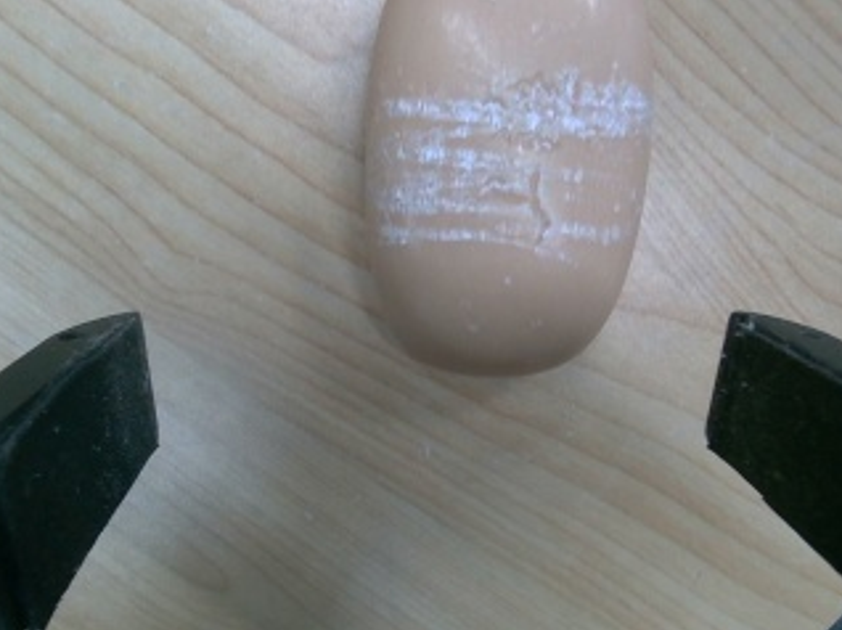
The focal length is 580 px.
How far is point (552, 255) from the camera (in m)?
0.109
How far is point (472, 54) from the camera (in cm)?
10.3
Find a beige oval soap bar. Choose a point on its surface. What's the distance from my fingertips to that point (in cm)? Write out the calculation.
Where the fingertips would meet: pixel (444, 348), depth ≈ 11.2 cm
Beige oval soap bar: pixel (509, 109), depth ≈ 10.4 cm
Ahead = object depth - fingertip depth = 10.4 - 11.2 = -0.8 cm
Right of the fingertips ≈ 1.1 cm
Down from the fingertips ≈ -4.3 cm
Straight-line distance = sqrt(ahead^2 + right^2 + down^2) = sqrt((-0.8)^2 + 1.1^2 + (-4.3)^2) = 4.5 cm
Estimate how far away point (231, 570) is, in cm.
15.1
